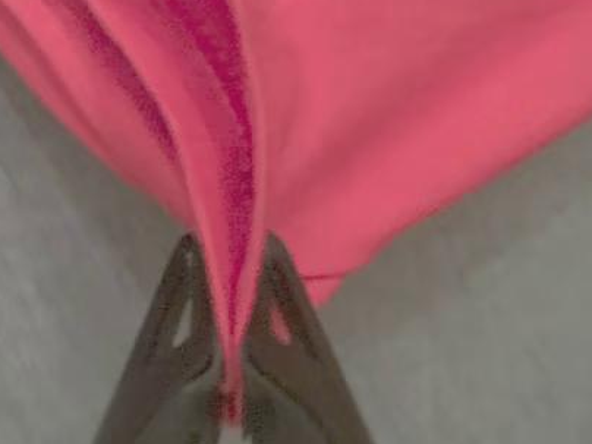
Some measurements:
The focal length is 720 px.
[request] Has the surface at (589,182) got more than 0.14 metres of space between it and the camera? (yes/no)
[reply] yes
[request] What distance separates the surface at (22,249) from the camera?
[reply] 0.116 metres
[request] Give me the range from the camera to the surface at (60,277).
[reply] 0.119 metres
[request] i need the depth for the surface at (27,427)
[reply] 0.115 metres
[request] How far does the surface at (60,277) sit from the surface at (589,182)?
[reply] 0.147 metres
